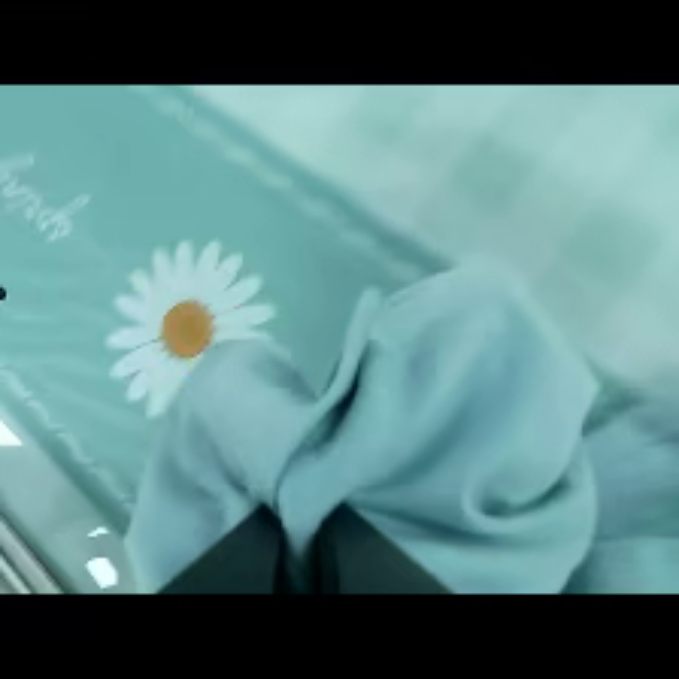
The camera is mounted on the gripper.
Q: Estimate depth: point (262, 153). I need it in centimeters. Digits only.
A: 46.1
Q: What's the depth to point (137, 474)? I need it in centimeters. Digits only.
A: 46.6
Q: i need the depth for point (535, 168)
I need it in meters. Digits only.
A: 0.388
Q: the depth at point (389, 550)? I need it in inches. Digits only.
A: 6.0
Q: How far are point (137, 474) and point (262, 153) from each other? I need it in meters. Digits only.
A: 0.230
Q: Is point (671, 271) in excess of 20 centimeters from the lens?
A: yes
